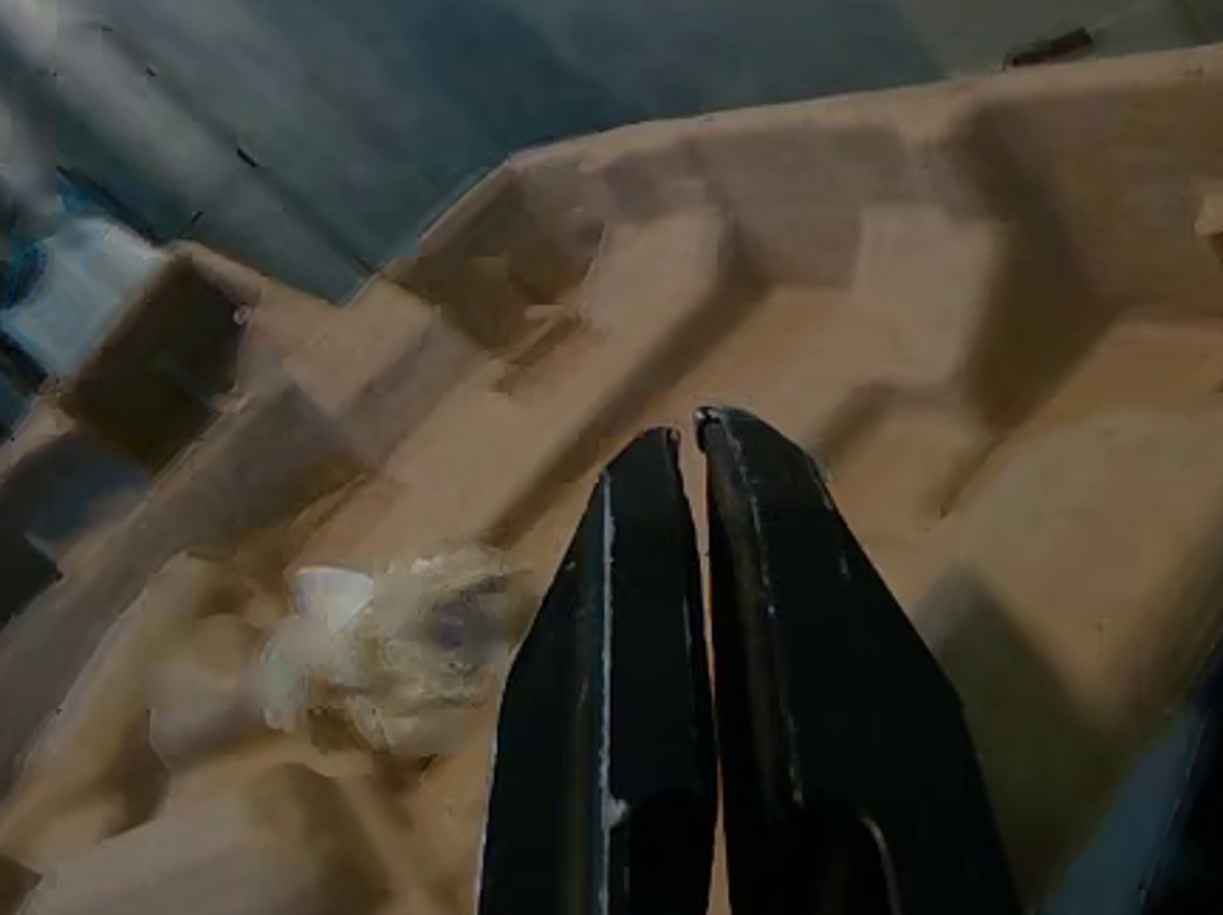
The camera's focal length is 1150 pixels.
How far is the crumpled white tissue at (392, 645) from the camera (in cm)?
20.1
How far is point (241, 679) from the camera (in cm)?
23.2
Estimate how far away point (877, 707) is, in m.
0.07
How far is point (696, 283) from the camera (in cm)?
27.8
